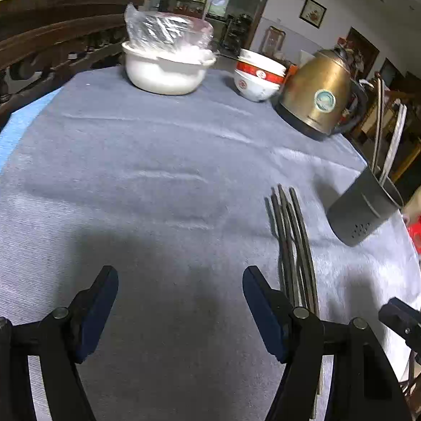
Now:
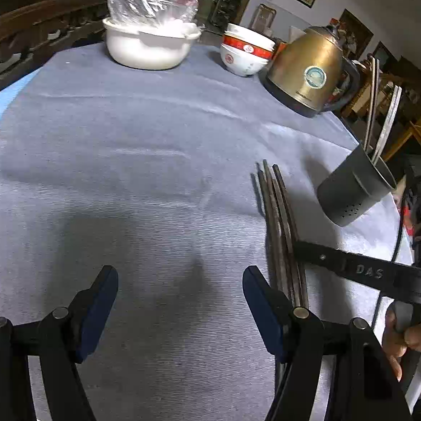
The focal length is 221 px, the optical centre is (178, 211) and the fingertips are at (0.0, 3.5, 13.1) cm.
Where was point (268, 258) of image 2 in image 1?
[281, 277]
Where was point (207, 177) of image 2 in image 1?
[223, 200]
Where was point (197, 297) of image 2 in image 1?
[213, 313]
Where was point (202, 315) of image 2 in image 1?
[218, 330]
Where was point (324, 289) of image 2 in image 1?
[334, 307]
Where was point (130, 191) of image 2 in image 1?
[151, 212]
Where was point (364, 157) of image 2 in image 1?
[371, 178]
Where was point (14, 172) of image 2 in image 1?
[37, 187]
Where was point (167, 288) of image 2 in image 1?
[184, 304]
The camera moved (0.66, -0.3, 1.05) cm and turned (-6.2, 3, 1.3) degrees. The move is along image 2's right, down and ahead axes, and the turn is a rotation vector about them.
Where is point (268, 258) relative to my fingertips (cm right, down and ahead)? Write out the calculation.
In image 1: (281, 277)
Lens distortion: too large to triangulate
Depth ≈ 19.5 cm
Right of the camera ≈ 8.5 cm
Down from the camera ≈ 4.4 cm
Offset = (right, down, depth) - fingertips = (8.5, 4.4, 19.5) - (0.0, 3.5, 13.1) = (8.5, 0.9, 6.4) cm
If I closed now, would that point be between the fingertips? no
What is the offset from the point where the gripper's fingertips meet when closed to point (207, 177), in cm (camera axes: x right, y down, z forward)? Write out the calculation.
In image 1: (223, 200)
Lens distortion: small
With the camera's turn undone = (223, 200) rotated by (6.2, -3, -1.3) degrees = (211, 175)
Parallax in x = 211 - 207 = 4 px, too small to triangulate
Depth ≈ 22.8 cm
Right of the camera = (x - centre x) * depth / focal length = (207 - 178) * 22.8 / 221 = 3.0 cm
Down from the camera = (y - centre y) * depth / focal length = (177 - 211) * 22.8 / 221 = -3.5 cm
Offset = (right, down, depth) - fingertips = (3.0, -3.5, 22.8) - (0.0, 3.5, 13.1) = (3.0, -7.0, 9.7) cm
If I closed now, would that point be between the fingertips? no
